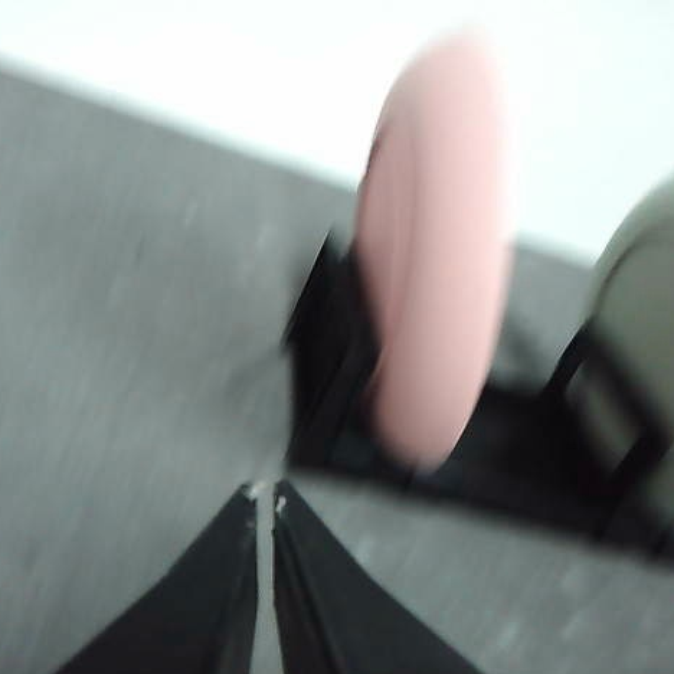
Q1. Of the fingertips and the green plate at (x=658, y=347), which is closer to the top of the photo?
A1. the green plate at (x=658, y=347)

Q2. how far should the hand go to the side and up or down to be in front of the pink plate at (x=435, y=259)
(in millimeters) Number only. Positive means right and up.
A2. (65, 13)

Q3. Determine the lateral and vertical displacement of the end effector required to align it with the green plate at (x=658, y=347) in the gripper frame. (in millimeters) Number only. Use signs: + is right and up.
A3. (215, -56)

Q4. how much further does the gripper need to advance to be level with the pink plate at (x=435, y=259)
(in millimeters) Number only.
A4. 146

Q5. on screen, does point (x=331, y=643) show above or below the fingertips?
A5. below

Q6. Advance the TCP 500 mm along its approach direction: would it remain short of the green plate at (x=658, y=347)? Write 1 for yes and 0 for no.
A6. 0

